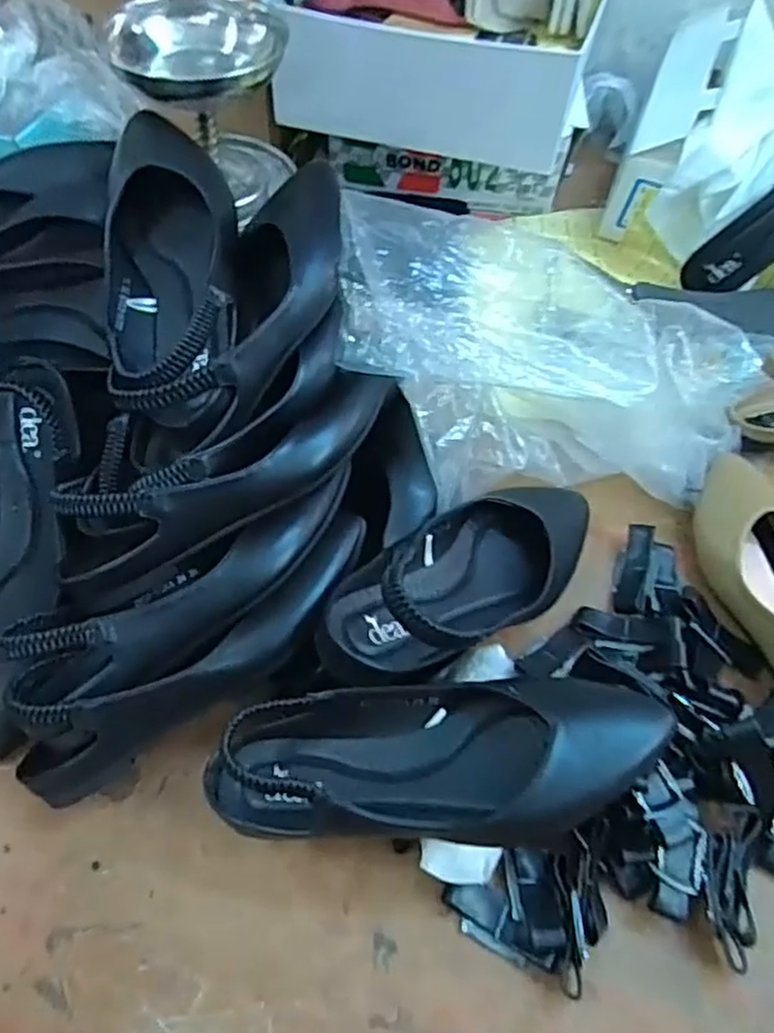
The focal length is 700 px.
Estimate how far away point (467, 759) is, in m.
0.34
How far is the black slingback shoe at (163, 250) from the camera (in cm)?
43.0
